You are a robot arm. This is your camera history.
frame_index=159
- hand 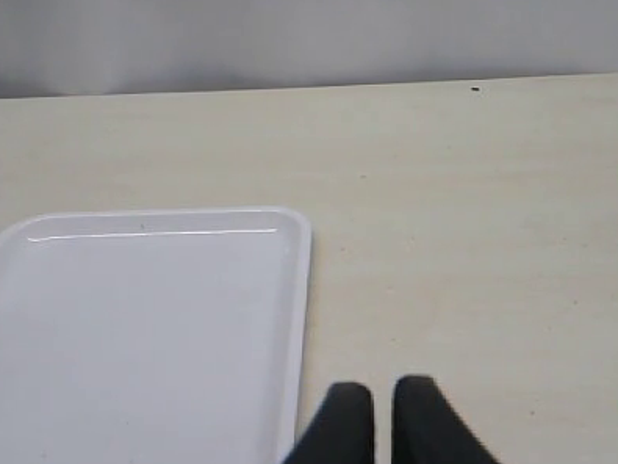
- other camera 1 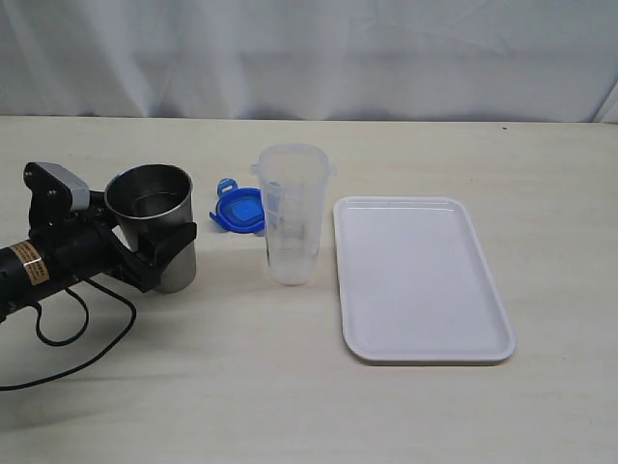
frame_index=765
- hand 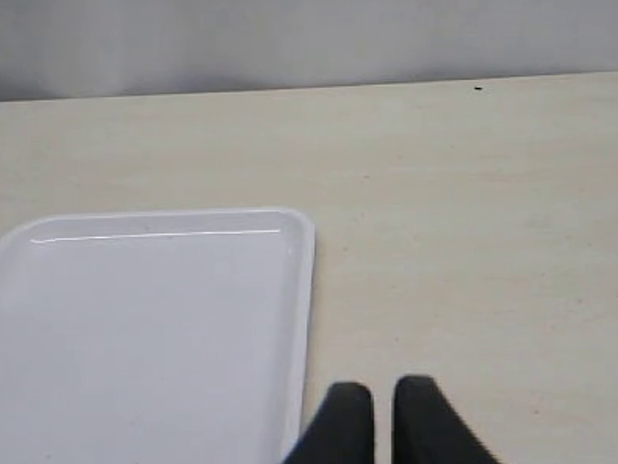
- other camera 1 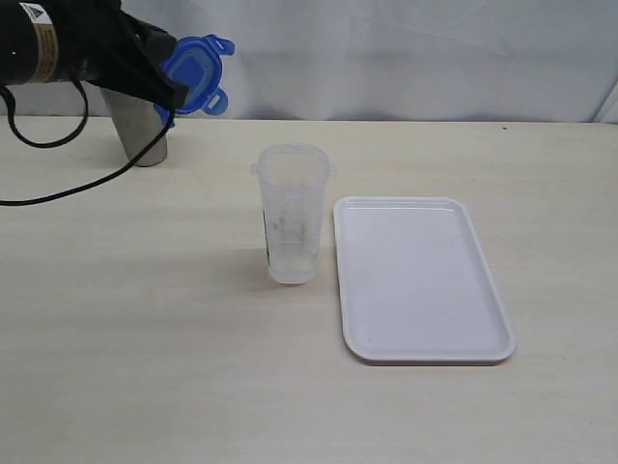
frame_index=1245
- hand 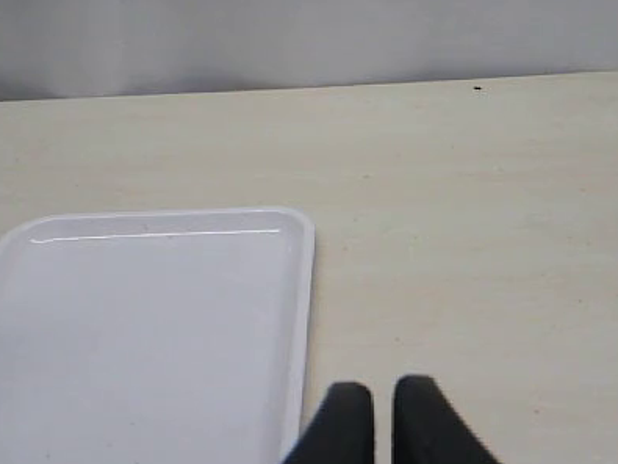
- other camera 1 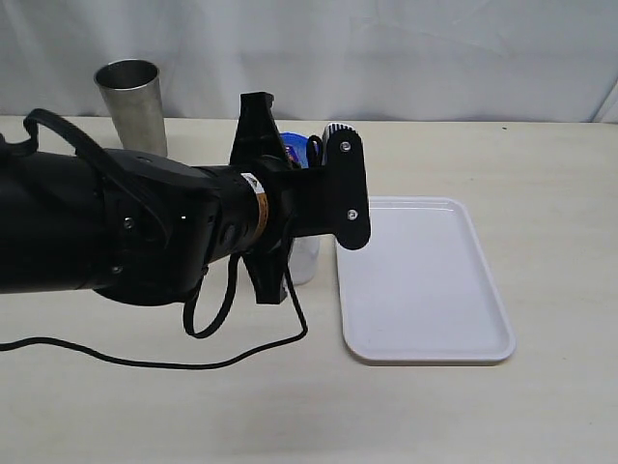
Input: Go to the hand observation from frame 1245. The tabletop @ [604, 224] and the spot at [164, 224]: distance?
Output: 0.29 metres
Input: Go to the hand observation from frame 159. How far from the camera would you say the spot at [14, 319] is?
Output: 0.45 metres
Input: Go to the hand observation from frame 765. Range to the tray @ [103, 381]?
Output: 0.40 metres
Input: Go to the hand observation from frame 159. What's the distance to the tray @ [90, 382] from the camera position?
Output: 0.40 metres
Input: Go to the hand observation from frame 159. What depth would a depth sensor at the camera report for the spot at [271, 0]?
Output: 0.66 metres
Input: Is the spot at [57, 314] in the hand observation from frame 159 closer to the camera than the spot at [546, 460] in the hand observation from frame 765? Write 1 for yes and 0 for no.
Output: 0
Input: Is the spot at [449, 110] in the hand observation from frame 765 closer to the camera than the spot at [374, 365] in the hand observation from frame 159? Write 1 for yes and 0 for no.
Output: 0
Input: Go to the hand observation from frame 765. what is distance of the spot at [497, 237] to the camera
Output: 0.48 metres
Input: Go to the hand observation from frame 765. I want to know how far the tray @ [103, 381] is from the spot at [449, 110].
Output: 0.37 metres
